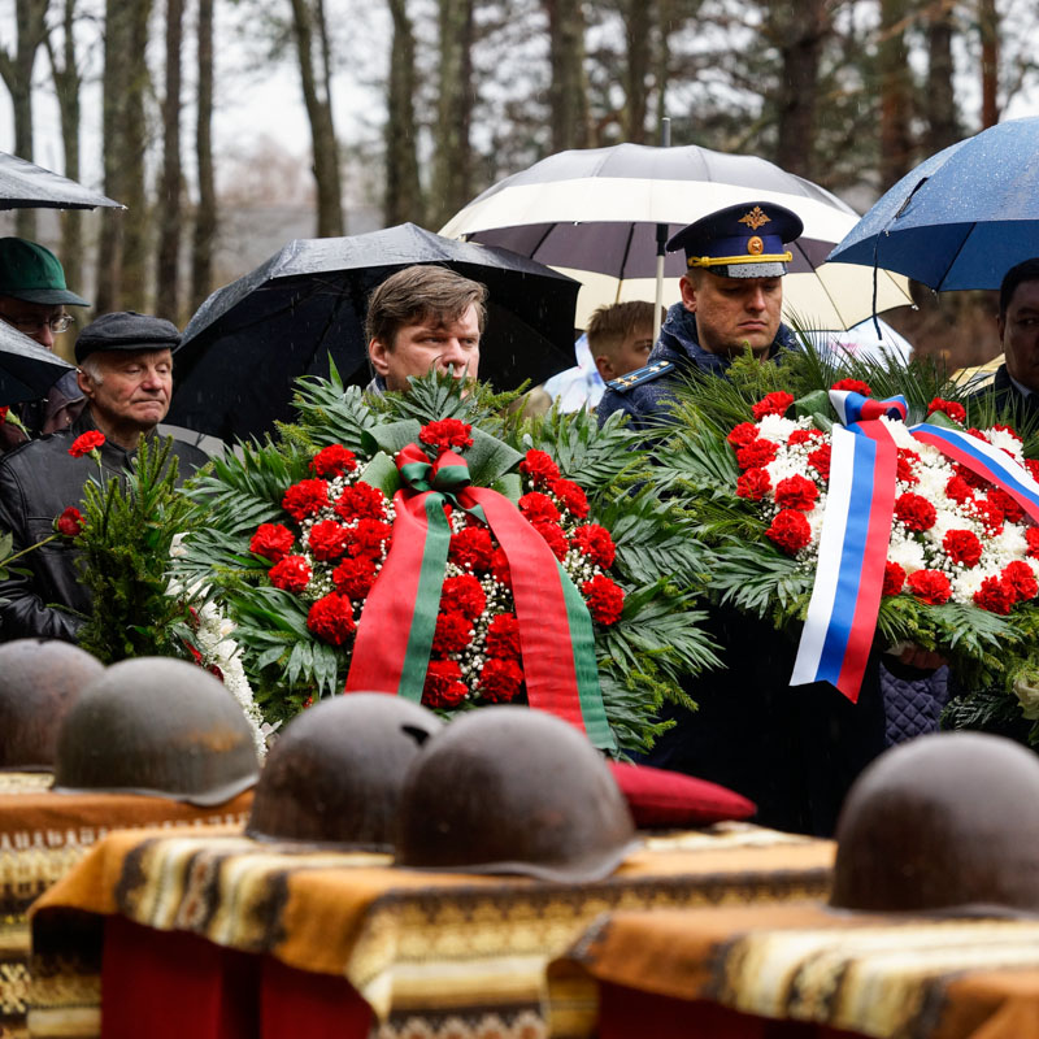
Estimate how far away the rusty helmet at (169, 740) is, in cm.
583.6
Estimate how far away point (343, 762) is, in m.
5.12
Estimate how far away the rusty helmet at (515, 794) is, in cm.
457.0
